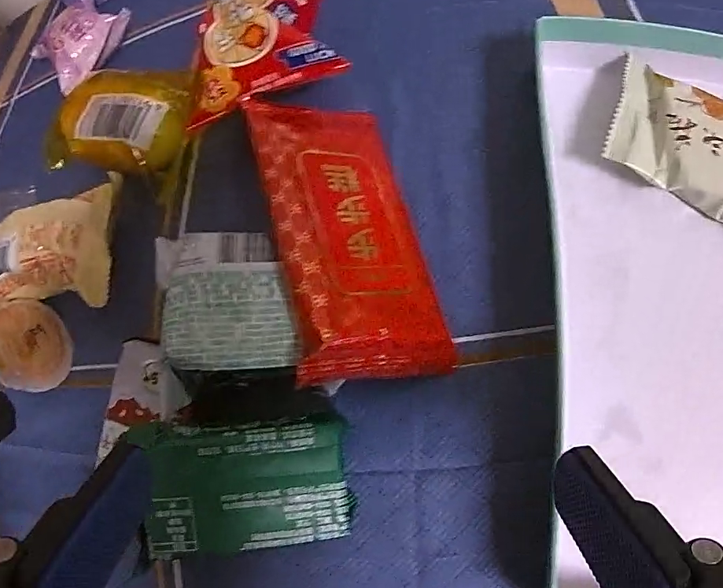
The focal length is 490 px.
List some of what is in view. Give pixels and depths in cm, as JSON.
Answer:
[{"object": "yellow barcoded snack pack", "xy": [121, 121], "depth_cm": 19.6}, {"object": "dark green packet", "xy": [251, 483], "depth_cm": 14.0}, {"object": "white tray", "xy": [695, 365], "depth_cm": 14.7}, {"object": "blue tablecloth", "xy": [420, 538], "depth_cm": 15.5}]

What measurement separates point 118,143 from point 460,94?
0.525 ft

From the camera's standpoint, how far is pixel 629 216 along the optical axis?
16.8 cm

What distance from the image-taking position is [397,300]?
16.2 centimetres

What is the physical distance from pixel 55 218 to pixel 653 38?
11.04 inches

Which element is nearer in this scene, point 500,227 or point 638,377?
point 638,377

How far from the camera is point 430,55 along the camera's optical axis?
213mm

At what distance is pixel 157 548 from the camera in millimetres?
129

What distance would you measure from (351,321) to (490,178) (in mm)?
87

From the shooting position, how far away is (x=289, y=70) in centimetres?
18.6

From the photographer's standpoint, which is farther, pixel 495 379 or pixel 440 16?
pixel 440 16

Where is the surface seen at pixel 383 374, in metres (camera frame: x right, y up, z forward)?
(0.007, -0.026, 0.158)

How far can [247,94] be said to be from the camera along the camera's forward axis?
18.7 cm

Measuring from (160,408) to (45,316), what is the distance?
0.111 m

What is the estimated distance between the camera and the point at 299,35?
18.0 centimetres

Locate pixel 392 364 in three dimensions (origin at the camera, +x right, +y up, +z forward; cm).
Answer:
(1.0, -2.3, 15.6)

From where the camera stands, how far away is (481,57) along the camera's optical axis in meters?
0.206

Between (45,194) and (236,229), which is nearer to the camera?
(236,229)
